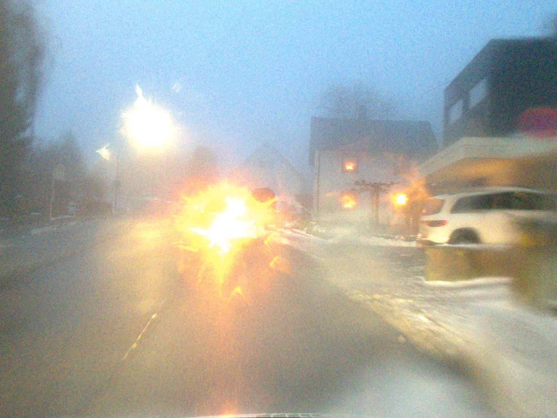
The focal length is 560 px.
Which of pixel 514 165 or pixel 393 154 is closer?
pixel 514 165

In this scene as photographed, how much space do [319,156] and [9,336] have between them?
36.6 meters

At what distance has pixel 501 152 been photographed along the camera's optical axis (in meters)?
13.7

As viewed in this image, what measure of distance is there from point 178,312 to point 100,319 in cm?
114

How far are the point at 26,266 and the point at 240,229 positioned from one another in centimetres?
876

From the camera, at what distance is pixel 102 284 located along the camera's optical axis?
1088cm

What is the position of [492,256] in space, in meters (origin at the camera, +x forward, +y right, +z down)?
(11.63, 4.39, 0.93)

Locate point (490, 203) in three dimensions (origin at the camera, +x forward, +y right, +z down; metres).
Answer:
(12.46, 4.67, -0.11)

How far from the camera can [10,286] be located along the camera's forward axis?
10.8 meters

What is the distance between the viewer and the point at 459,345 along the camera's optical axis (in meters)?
6.05

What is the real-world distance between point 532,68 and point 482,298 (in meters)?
8.35

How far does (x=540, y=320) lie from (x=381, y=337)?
7.58 ft

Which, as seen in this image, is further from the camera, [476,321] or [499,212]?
[499,212]

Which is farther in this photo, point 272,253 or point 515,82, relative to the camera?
point 272,253

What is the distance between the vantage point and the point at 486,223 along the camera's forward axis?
40.5 feet

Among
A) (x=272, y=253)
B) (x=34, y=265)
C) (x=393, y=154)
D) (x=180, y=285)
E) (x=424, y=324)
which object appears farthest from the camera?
(x=393, y=154)

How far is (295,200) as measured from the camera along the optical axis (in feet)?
222

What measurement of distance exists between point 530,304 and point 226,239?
45.3 ft

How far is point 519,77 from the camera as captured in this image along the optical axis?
15408 millimetres

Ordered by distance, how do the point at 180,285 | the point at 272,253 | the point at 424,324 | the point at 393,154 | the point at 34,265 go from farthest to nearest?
the point at 393,154 → the point at 272,253 → the point at 34,265 → the point at 180,285 → the point at 424,324

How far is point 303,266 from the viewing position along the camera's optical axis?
48.0ft

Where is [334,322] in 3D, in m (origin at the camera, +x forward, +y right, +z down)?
(7.67, 0.77, 1.46)

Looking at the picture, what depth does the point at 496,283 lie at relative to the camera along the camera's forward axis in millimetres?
11454
